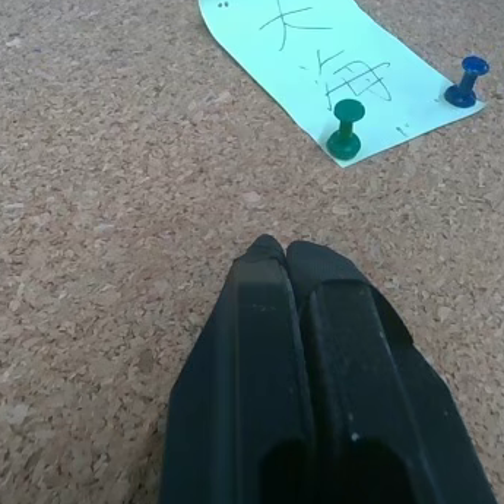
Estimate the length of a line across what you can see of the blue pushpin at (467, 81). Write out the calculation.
Actual span ≈ 1.3 cm
Endpoints: (455, 106), (480, 58)
Span in pixels = √((480 − 455)² + (106 − 58)²) = 54 px
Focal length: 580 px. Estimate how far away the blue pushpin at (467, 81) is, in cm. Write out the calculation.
Distance = focal length × actual span ÷ span in pixels = 580 × 1.3 ÷ 54 = 14.0 cm
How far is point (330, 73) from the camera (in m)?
0.16
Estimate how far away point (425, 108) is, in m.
0.15
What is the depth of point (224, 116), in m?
0.14
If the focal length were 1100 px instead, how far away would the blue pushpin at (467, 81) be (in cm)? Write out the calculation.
Distance = focal length × actual span ÷ span in pixels = 1100 × 1.3 ÷ 54 = 26.5 cm
